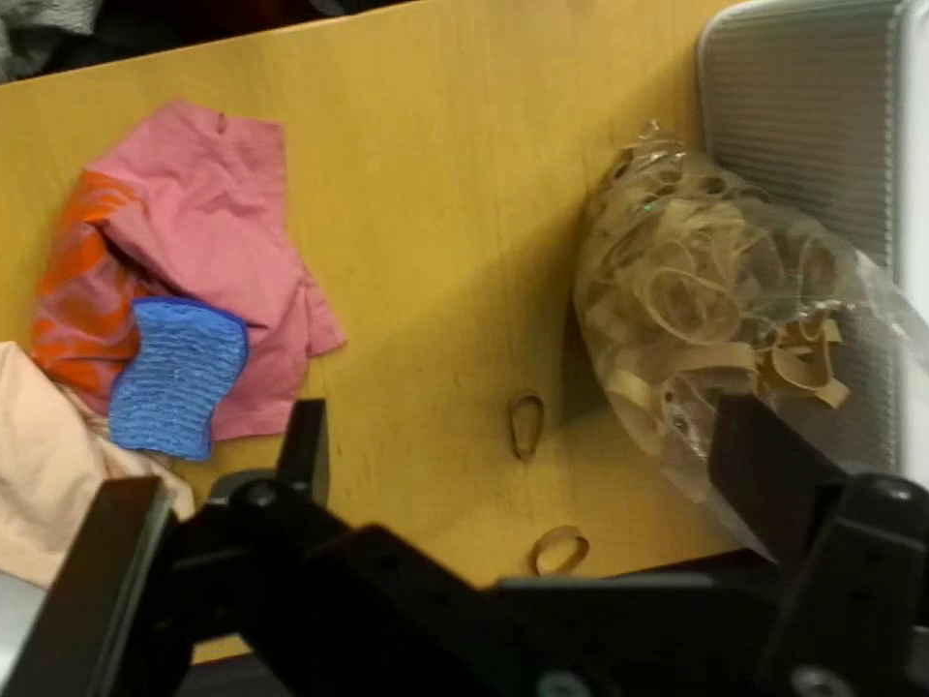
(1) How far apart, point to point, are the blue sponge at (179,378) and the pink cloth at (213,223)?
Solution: 99mm.
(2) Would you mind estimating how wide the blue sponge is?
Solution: 62mm.
